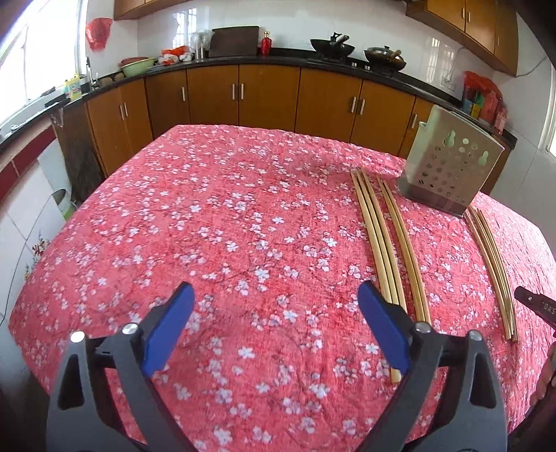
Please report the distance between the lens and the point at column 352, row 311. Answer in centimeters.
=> 15 cm.
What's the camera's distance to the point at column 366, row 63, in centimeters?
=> 112 cm.
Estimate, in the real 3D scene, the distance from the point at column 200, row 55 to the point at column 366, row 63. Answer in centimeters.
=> 135 cm.
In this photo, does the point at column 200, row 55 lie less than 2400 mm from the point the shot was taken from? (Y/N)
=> Y.
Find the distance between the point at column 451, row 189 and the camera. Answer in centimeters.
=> 23 cm.
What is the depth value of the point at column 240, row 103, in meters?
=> 1.22 m.
